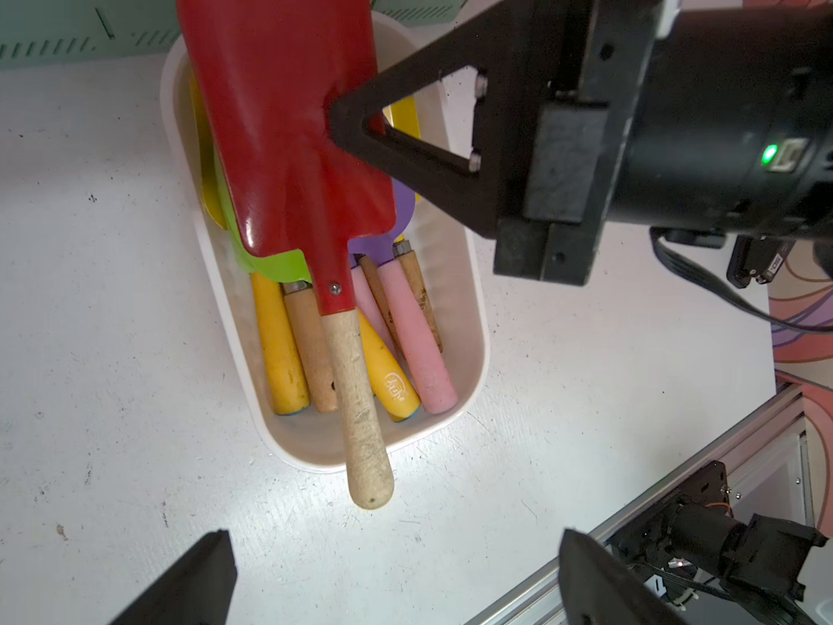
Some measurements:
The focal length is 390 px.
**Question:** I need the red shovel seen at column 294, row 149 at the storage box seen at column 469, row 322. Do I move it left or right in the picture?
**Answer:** Right

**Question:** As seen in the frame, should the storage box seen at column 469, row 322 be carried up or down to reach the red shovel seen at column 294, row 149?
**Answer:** Up

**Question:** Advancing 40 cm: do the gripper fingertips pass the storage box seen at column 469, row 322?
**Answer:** Yes

